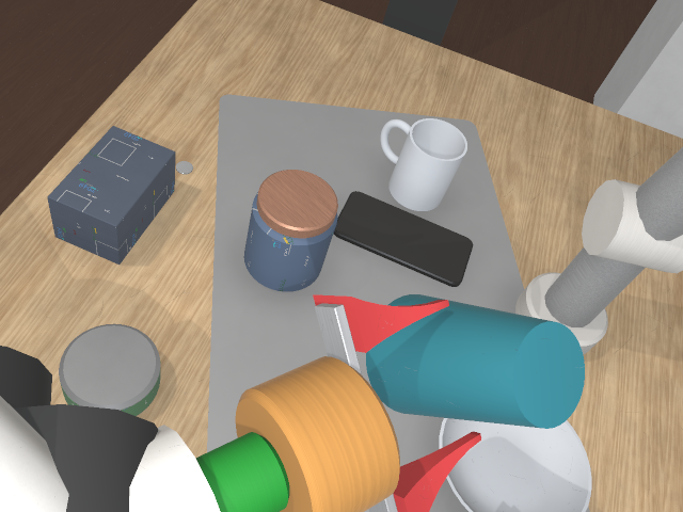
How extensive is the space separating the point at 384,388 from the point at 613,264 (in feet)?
1.024

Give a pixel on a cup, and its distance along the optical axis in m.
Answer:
(479, 367), 0.361 m

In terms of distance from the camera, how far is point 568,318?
2.296 feet

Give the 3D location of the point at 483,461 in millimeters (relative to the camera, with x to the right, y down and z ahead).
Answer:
(134, 193, 629)

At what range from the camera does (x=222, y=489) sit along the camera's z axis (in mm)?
298

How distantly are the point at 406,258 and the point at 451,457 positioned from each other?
37.9 cm

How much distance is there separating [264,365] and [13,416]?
0.405m

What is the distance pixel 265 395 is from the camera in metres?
0.320

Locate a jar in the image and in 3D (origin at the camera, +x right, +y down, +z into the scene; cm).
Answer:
(290, 229), at (-4.7, -2.4, 61.5)

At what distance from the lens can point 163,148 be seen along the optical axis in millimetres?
695

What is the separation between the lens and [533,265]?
79.9 cm

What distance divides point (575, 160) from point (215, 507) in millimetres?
798

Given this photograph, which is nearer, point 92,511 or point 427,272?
point 92,511

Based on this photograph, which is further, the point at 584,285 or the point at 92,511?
the point at 584,285

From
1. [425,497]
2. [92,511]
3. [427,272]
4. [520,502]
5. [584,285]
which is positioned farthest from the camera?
[427,272]

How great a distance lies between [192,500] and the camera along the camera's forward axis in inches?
10.68

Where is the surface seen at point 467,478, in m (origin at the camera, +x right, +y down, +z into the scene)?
(0.116, 0.205, 0.615)

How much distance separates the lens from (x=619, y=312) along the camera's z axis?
0.784 metres

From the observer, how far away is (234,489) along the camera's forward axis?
0.300 m

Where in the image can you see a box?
[113,194]

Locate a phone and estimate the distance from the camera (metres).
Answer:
[404, 238], 0.768 metres
